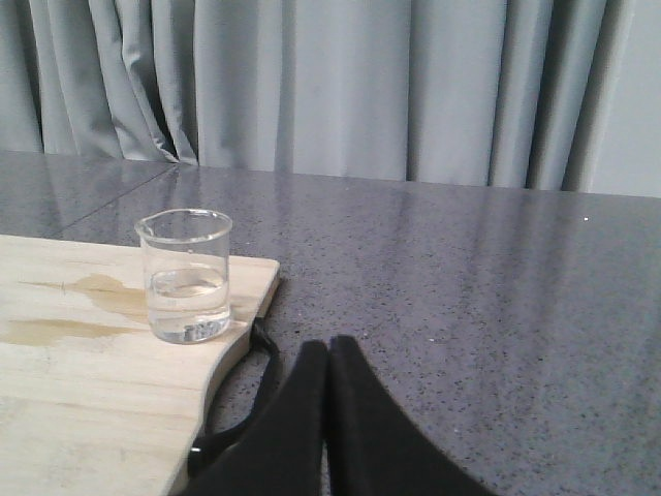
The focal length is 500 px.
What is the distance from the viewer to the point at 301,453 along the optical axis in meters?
0.07

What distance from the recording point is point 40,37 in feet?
2.21

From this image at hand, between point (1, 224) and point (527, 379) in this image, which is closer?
point (527, 379)

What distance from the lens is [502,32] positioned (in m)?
0.62

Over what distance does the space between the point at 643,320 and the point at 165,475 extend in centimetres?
32.9

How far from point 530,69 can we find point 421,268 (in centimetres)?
36.0

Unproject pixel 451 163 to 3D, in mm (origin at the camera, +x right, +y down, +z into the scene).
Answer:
(161, -101, 694)

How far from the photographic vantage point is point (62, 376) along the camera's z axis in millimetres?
240

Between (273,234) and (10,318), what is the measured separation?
237mm

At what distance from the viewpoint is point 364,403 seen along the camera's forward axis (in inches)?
3.35

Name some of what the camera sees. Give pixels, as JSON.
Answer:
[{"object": "beaker", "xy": [187, 275]}]

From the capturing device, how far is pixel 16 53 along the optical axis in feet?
2.28

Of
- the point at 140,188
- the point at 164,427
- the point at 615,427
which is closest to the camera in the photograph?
the point at 164,427

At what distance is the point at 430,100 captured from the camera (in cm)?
67.7

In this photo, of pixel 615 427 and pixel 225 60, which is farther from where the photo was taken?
pixel 225 60

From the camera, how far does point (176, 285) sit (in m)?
0.26

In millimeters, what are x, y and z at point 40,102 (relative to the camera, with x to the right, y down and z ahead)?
(-415, -190, 723)

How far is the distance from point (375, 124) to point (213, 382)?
49.5 centimetres
